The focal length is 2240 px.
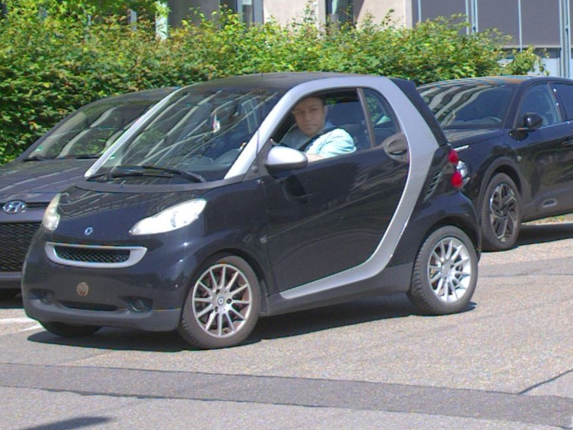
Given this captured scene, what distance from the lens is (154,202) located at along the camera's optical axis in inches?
513

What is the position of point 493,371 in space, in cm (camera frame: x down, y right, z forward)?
(74, 98, 1065)

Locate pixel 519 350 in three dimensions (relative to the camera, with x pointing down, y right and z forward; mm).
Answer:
(691, 1192, 11459)

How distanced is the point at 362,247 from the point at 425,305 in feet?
1.95

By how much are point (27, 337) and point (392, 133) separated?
8.52 ft

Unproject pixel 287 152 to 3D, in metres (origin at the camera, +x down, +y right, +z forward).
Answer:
(-0.36, 0.00, 12.97)

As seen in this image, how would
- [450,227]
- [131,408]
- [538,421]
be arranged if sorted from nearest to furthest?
1. [538,421]
2. [131,408]
3. [450,227]

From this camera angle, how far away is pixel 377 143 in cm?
1355

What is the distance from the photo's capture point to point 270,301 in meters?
12.8

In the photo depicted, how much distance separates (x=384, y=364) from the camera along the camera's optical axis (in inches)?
433

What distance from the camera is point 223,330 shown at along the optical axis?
496 inches

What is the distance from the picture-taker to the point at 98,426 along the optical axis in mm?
9440

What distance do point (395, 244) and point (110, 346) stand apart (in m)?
2.28

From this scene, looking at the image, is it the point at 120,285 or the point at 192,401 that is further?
the point at 120,285

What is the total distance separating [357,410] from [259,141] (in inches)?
143

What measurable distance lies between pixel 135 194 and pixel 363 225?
4.59 ft

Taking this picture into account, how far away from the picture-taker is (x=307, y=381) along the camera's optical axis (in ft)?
34.6

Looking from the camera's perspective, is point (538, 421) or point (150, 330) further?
point (150, 330)

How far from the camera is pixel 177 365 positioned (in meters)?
11.3

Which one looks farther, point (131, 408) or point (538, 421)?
point (131, 408)

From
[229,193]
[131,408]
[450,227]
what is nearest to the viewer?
[131,408]

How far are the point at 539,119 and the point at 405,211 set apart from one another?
637 cm

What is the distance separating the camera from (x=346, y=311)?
13.5 meters
